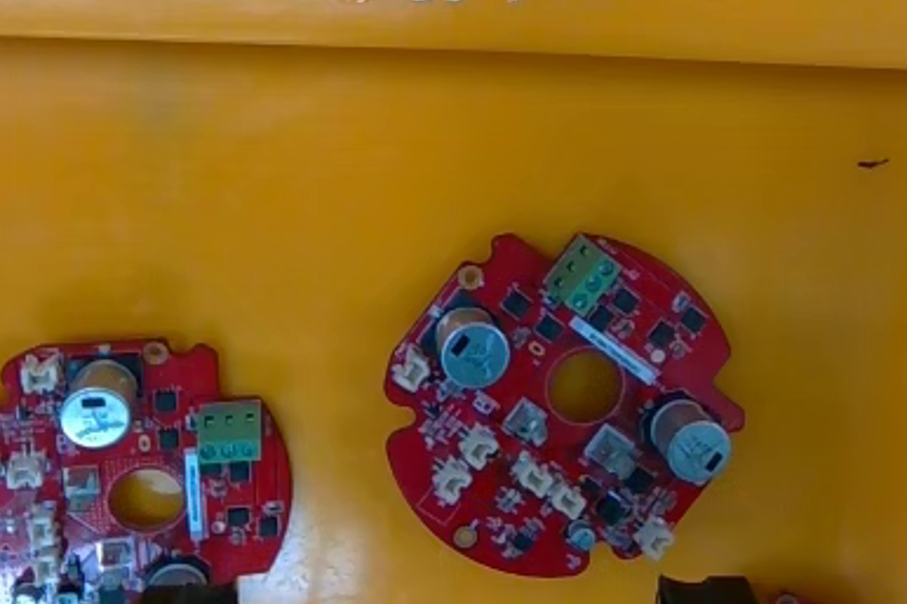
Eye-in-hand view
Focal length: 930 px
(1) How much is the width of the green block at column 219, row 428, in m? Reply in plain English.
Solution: From the image, the width of the green block at column 219, row 428 is estimated at 0.015 metres.
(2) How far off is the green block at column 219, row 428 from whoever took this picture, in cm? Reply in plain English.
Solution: The green block at column 219, row 428 appears at a camera distance of 23.3 centimetres.
